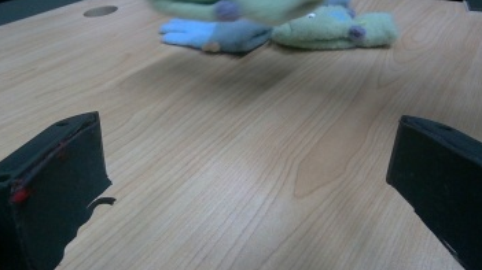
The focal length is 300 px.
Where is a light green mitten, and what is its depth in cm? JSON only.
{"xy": [328, 29], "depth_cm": 27.1}
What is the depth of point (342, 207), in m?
0.146
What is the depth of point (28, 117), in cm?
23.0
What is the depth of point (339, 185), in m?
0.156
